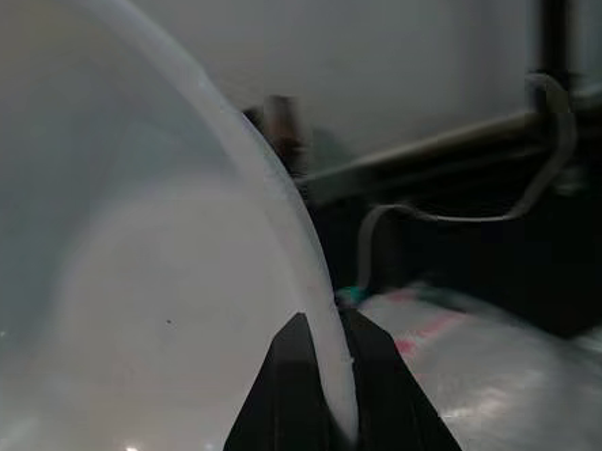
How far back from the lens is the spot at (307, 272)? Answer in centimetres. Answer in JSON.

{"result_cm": 6.9}

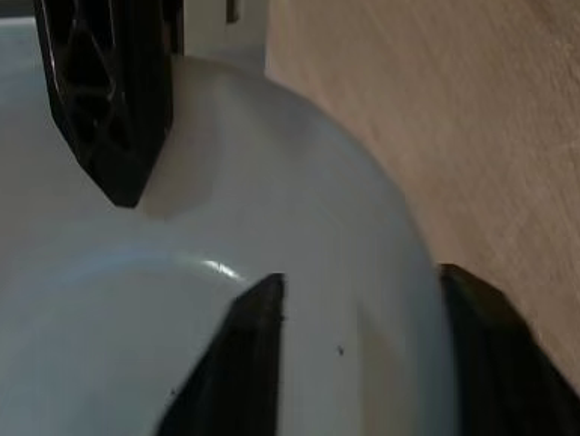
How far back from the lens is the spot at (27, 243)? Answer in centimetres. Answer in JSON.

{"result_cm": 14.6}

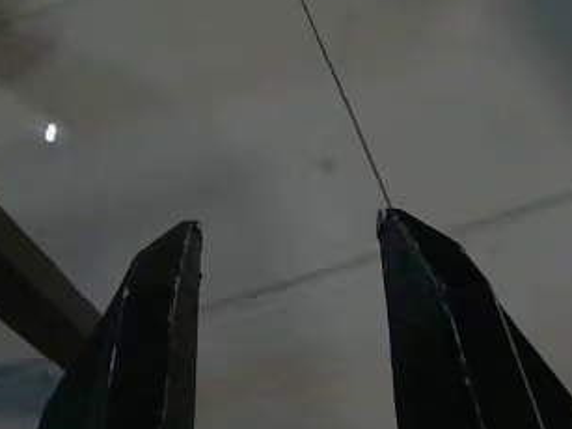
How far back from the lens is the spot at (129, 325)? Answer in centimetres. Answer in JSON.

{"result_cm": 8.4}

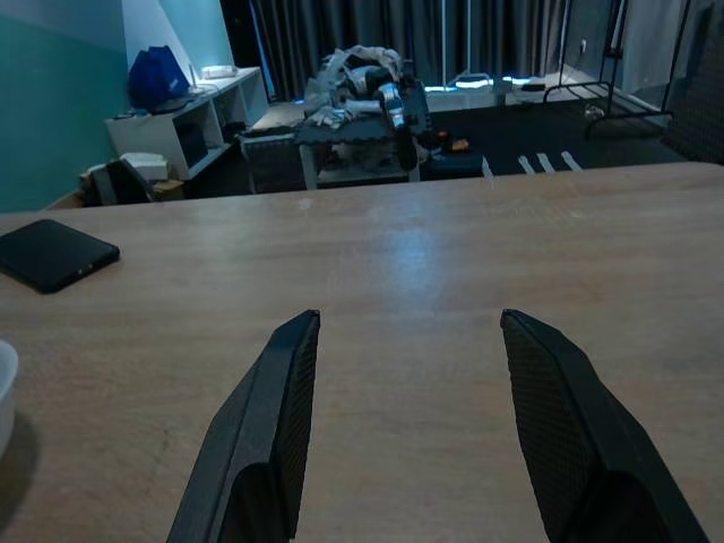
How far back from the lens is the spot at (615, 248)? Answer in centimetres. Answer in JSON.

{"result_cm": 33.8}

